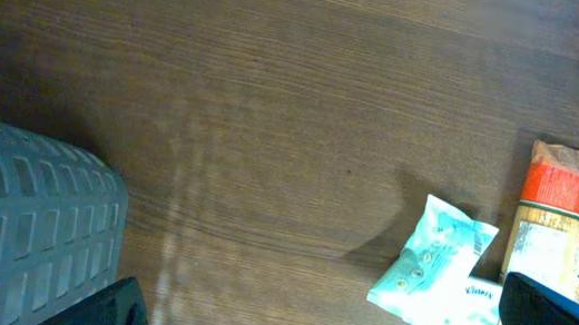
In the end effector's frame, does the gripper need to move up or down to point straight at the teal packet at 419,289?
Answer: down
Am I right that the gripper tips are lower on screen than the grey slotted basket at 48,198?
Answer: yes
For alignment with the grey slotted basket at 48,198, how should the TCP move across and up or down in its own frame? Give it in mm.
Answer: left: 173 and down: 44
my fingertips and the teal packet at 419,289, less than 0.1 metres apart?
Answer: no
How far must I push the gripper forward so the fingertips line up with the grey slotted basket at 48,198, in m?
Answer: 0.122
